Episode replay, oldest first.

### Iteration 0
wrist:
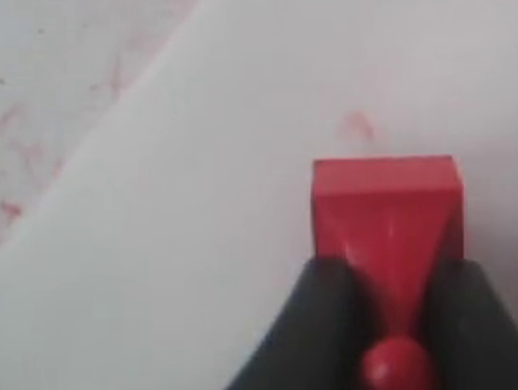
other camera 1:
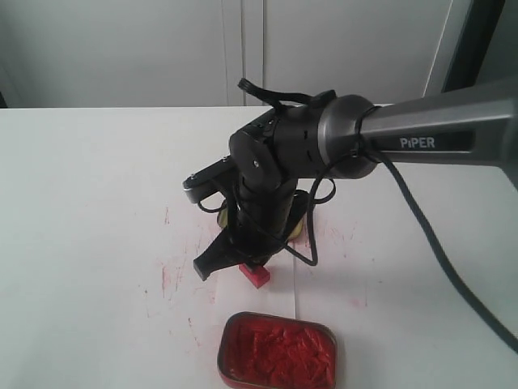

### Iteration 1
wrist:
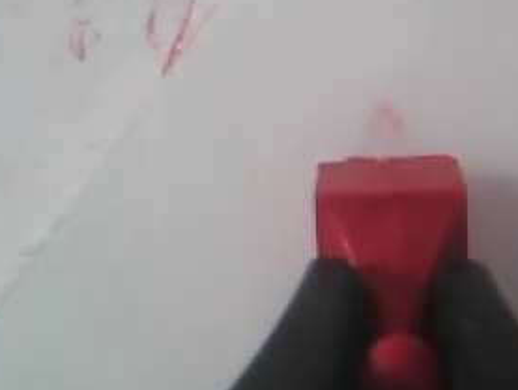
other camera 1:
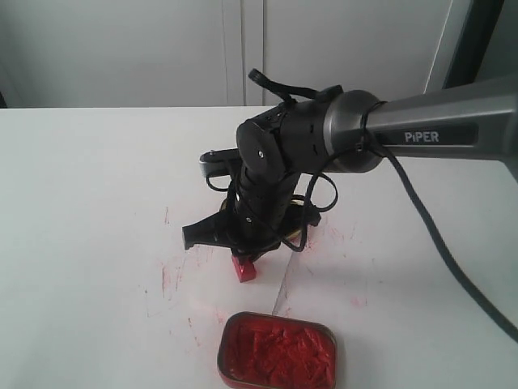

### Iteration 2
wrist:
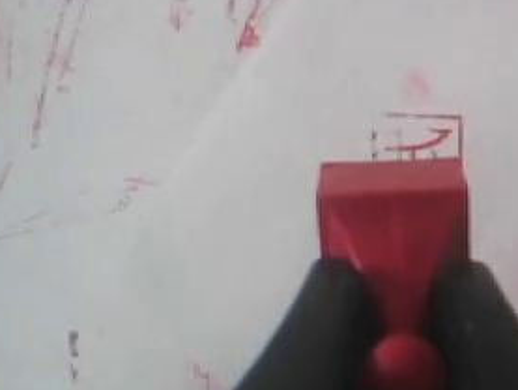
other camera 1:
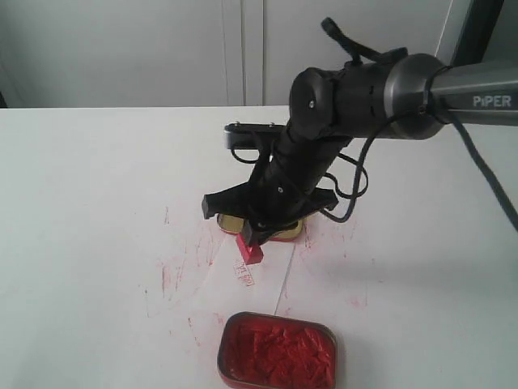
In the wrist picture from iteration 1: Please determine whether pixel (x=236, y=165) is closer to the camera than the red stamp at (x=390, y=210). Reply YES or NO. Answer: NO
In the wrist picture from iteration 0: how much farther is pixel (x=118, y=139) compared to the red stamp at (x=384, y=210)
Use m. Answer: The additional distance from the camera to pixel (x=118, y=139), beyond the red stamp at (x=384, y=210), is 0.043 meters.
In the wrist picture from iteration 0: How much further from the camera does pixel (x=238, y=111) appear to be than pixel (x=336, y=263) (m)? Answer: Pixel (x=238, y=111) is farther from the camera than pixel (x=336, y=263) by 0.039 meters.
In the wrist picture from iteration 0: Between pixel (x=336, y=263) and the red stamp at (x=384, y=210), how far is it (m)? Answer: A string stretched from the red stamp at (x=384, y=210) to pixel (x=336, y=263) would measure 0.009 meters.
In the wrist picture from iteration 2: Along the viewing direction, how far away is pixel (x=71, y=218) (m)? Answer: The range from the camera to pixel (x=71, y=218) is 0.232 meters.
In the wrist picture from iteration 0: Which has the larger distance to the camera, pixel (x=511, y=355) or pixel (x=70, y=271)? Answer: Of pixel (x=511, y=355) and pixel (x=70, y=271), the one sitting further away is pixel (x=70, y=271).
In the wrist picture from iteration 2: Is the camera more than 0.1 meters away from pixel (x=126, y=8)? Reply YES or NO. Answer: YES
